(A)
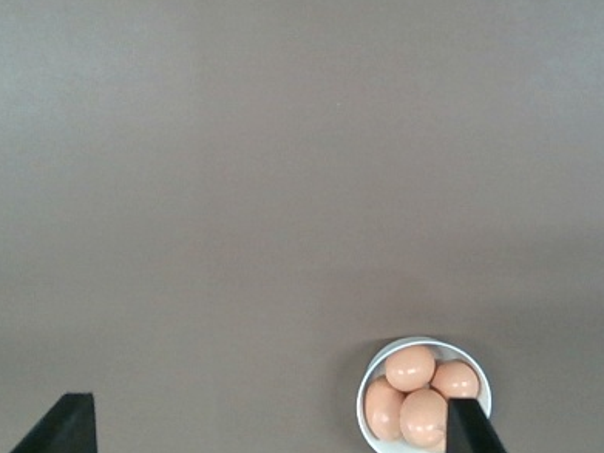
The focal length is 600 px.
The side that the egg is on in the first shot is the right.
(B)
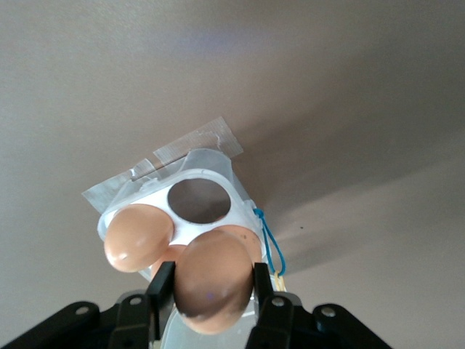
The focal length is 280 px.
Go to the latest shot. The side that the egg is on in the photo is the left.
